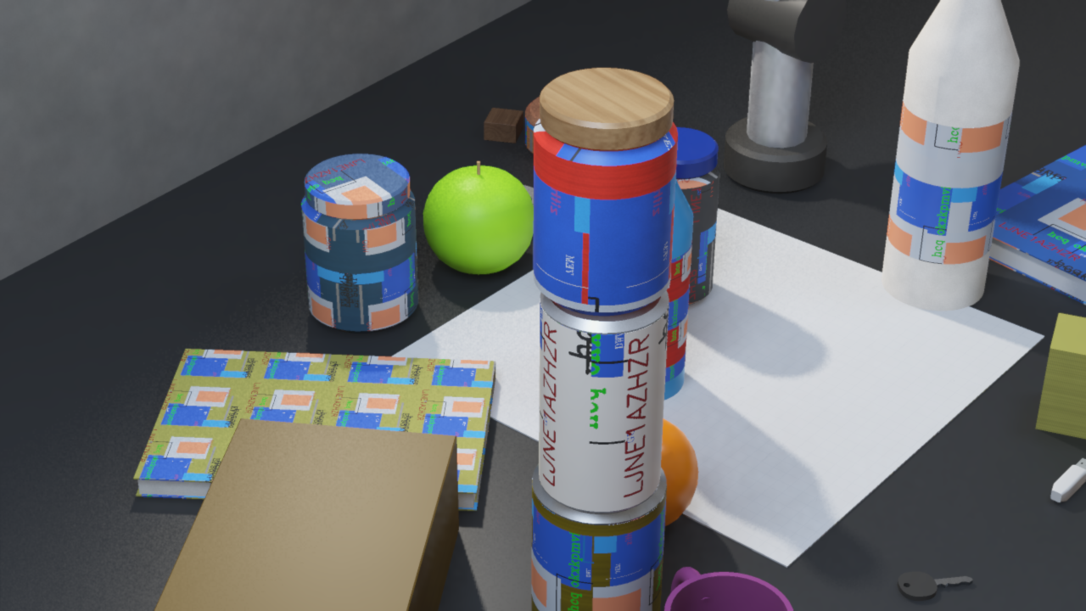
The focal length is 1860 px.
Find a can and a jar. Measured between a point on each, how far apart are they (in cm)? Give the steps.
Can: pixel (596, 555), depth ≈ 100.1 cm
Jar: pixel (360, 243), depth ≈ 129.1 cm
Difference in the image plane ≈ 23.7 cm
Depth difference = 129.1 − 100.1 = 29.0 cm
Total distance = √(difference in the image plane² + depth difference²) = √(23.7² + 29.0²) = 37.5 cm
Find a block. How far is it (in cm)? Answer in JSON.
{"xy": [503, 125], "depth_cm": 158.3}
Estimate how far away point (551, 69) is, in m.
1.72
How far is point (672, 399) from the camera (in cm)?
126.9
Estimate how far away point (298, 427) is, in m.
1.12
